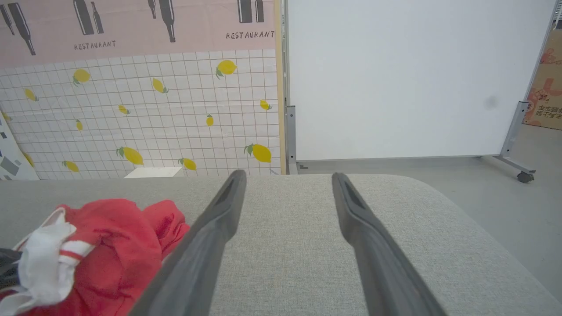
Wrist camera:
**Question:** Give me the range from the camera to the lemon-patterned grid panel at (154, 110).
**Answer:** 88.0cm.

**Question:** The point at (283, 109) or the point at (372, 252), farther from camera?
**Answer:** The point at (283, 109).

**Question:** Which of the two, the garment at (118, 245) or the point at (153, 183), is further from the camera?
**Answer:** The point at (153, 183).

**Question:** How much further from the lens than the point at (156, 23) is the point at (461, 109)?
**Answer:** 26.6cm.

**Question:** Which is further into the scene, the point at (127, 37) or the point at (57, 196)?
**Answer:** The point at (127, 37).

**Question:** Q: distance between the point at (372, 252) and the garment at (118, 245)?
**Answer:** 21.0cm.

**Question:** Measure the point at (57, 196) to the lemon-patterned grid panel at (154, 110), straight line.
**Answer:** 56.6cm.

